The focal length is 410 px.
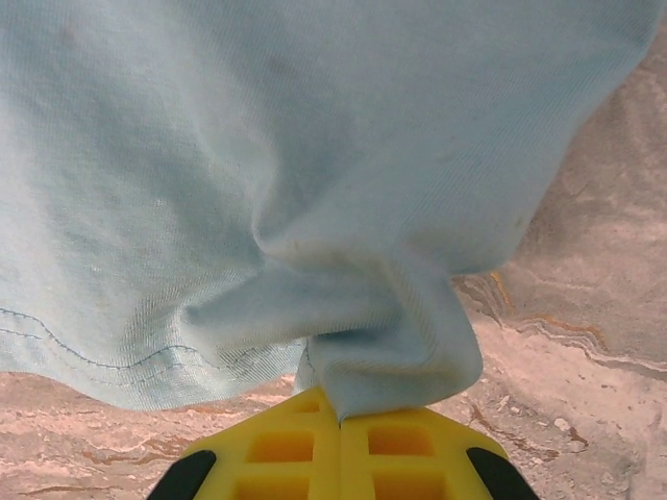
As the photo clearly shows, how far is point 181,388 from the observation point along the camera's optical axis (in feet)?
0.36

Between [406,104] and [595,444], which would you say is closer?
[406,104]

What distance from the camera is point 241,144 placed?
0.282ft

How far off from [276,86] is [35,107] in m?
0.05

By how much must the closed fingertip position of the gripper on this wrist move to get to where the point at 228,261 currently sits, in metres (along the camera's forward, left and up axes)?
(0.003, 0.026, 0.033)

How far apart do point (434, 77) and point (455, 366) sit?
5.6 centimetres

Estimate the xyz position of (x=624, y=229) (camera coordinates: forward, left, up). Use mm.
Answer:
(93, -67, 5)

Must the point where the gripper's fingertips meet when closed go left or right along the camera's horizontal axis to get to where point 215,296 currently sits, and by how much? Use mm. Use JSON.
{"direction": "left", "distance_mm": 30}

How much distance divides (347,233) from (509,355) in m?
0.07

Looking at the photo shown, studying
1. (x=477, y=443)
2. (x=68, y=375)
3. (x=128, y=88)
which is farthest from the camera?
(x=68, y=375)

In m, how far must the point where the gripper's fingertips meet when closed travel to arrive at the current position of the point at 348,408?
0.02

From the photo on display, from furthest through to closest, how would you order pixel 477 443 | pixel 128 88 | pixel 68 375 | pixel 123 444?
pixel 123 444 → pixel 68 375 → pixel 128 88 → pixel 477 443

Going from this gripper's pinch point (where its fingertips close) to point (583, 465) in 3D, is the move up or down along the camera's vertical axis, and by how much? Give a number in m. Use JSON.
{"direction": "down", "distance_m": 0.034}

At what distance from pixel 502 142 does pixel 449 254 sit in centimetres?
2.2

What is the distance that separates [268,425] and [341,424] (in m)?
0.01

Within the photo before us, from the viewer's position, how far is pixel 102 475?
0.15 meters

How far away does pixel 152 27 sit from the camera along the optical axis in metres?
0.08

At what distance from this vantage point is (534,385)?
11.6 centimetres

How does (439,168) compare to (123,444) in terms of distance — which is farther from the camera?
(123,444)

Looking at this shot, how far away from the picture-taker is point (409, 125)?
81 mm

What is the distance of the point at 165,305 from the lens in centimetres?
10.2

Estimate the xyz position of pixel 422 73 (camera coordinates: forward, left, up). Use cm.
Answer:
(7.9, -1.7, 3.5)

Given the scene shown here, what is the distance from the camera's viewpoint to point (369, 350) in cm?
7.7

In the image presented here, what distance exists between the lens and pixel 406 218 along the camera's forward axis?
0.07 m

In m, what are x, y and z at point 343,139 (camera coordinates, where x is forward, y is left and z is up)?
(0.084, -0.002, 0.023)

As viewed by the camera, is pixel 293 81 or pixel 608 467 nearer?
pixel 293 81
